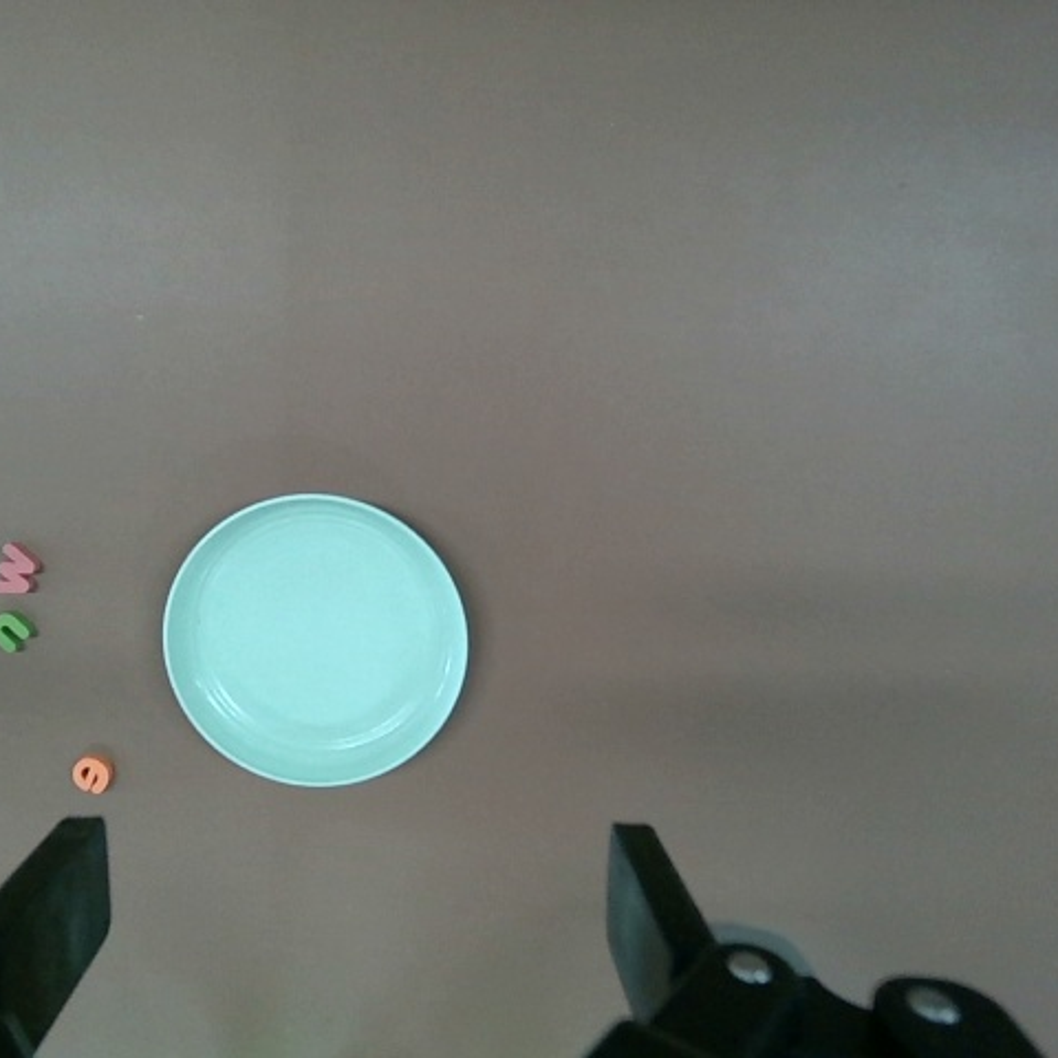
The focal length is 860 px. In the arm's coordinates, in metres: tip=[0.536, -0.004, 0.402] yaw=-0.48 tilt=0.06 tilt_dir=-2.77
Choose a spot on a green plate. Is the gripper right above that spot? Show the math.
Green plate: pixel (316, 638)
Spot straight below the gripper: (422, 526)
Gap right in the picture: about -0.073 m
Gap up in the picture: about -0.075 m
Picture right, in the arm's axes = (cos(yaw), sin(yaw)) = (cos(-0.48), sin(-0.48)) = (0.887, -0.462)
Picture up, in the arm's axes = (-sin(yaw), cos(yaw)) = (0.462, 0.887)
Move = gap right * picture right + gap up * picture up = -0.073 * (0.887, -0.462) + (-0.075) * (0.462, 0.887) = (-0.099, -0.033) m
Goal = tip + move = (0.536, -0.004) + (-0.099, -0.033) = (0.437, -0.037) m
Length of the move = sqrt((-0.099)^2 + (-0.033)^2) = 0.104 m
Lined up (within 0.02 m)? 0.104 >= 0.02, so no
